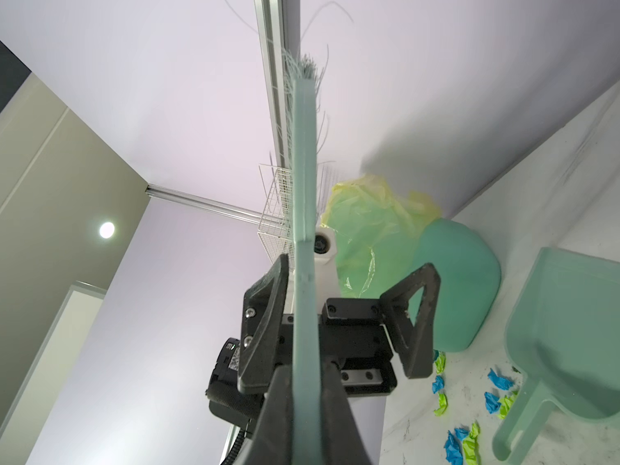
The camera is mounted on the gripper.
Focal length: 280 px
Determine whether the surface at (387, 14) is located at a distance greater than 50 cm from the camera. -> No
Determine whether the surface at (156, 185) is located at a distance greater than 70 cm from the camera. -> Yes
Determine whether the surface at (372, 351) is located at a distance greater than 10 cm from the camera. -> Yes
